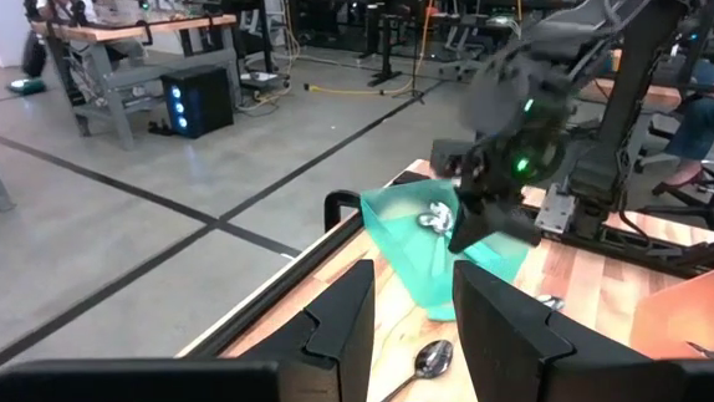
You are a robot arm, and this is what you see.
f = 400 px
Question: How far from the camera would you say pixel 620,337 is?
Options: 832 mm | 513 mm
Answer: 513 mm

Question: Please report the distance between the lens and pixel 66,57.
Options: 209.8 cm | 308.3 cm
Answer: 308.3 cm

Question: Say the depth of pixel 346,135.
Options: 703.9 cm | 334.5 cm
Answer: 334.5 cm

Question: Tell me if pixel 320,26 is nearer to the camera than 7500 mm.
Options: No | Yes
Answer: Yes

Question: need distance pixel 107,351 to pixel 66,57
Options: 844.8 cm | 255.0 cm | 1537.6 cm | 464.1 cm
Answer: 255.0 cm

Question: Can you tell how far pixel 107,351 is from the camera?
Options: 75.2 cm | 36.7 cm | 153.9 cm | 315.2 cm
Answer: 153.9 cm

